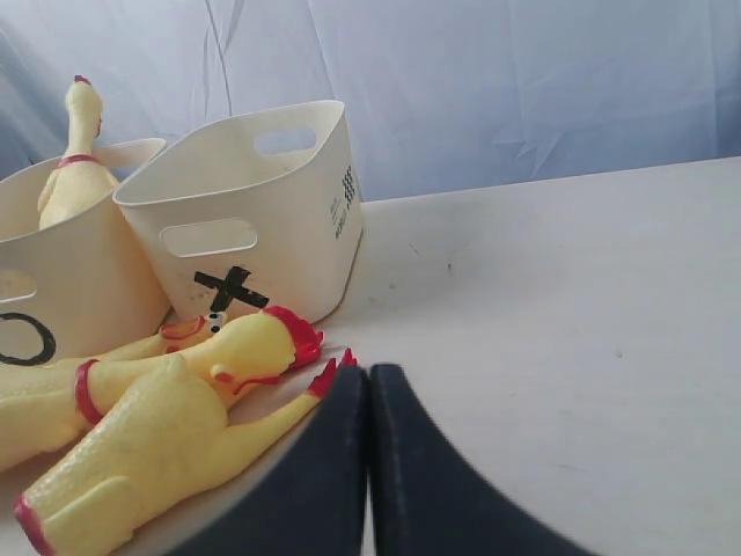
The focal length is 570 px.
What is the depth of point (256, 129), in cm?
64.9
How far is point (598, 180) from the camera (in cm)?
62.1
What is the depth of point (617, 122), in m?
0.730
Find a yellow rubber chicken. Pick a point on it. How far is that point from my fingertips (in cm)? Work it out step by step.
Where the fingertips would meet: pixel (366, 405), depth ≈ 12.0 cm
Yellow rubber chicken: pixel (166, 445), depth ≈ 34.2 cm
Ahead = object depth − fingertip depth = 34.2 − 12.0 = 22.2 cm
Right of the fingertips ≈ -12.0 cm
Down from the fingertips ≈ 8.2 cm
Distance = √(ahead² + right² + down²) = √(22.2² + (-12.0)² + 8.2²) = 26.5 cm
